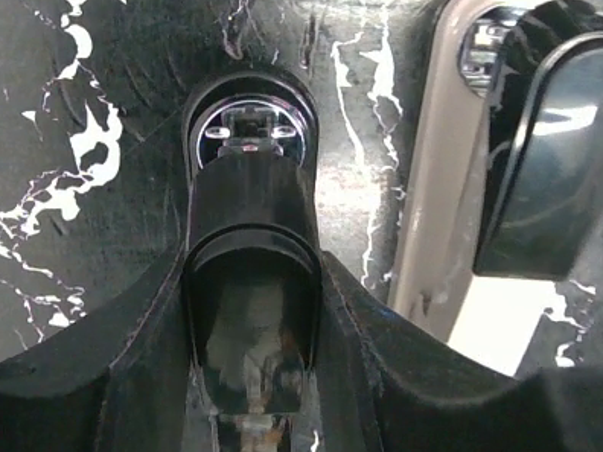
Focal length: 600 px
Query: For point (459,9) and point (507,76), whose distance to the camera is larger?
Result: point (459,9)
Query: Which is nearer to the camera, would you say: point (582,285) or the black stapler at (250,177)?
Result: black stapler at (250,177)
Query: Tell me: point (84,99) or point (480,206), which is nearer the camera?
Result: point (480,206)
